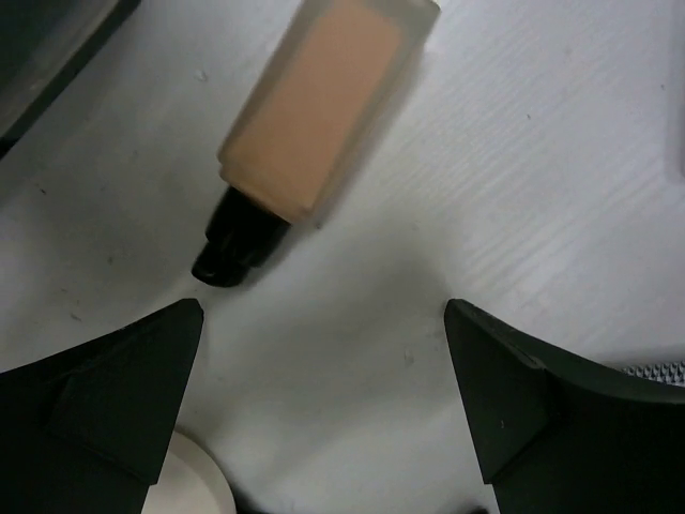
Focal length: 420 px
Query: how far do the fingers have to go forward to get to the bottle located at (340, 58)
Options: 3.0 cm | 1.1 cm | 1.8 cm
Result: 3.0 cm
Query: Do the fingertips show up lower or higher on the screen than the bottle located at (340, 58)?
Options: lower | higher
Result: lower
